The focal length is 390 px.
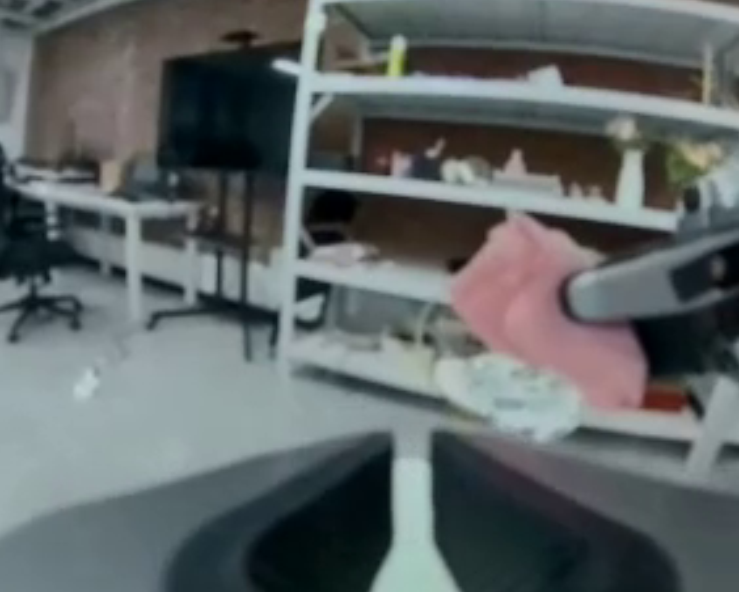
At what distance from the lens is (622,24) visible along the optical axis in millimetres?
1201

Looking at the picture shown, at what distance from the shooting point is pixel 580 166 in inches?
66.87

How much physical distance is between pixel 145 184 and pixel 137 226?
0.448 meters

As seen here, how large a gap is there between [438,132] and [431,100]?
366 mm

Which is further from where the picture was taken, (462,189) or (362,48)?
(362,48)

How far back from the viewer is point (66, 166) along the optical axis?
3030 mm

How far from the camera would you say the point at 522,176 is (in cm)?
136.8

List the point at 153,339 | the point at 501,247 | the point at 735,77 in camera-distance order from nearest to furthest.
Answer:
the point at 501,247 < the point at 735,77 < the point at 153,339

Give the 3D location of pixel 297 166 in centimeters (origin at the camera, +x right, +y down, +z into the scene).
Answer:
(-32.4, -56.3, 166.4)

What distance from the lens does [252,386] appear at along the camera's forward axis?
189.5cm

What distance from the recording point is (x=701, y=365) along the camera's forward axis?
196mm

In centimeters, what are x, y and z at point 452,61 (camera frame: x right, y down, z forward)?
(42.4, -124.4, 183.0)

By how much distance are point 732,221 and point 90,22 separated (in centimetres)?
477.4

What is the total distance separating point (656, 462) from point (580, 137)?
5.057 feet

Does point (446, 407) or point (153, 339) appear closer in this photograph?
point (446, 407)

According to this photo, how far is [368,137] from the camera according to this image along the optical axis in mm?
2085

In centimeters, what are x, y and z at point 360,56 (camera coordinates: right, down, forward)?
(-7.3, -131.5, 193.0)

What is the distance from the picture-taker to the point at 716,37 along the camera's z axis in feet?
3.430

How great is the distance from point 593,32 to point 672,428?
5.810ft

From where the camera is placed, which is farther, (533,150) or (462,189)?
(533,150)

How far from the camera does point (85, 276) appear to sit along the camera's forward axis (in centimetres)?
305.4

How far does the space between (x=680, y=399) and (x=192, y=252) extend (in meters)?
2.985

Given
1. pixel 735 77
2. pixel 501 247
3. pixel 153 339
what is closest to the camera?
pixel 501 247
